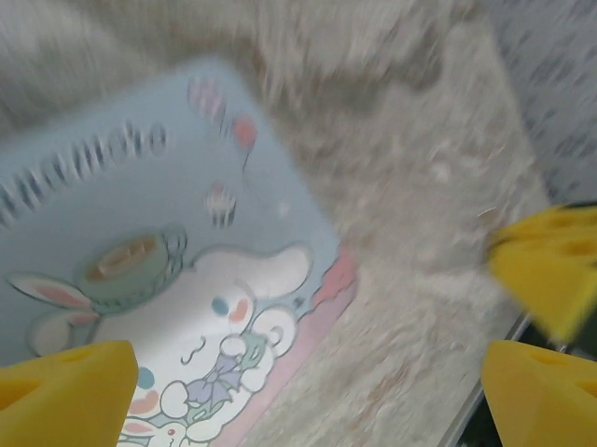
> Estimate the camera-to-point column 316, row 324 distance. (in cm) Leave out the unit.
16.7
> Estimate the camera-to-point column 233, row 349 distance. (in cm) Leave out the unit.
14.3
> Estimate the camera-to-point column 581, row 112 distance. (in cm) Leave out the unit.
47.6
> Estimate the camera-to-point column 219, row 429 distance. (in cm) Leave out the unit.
13.6
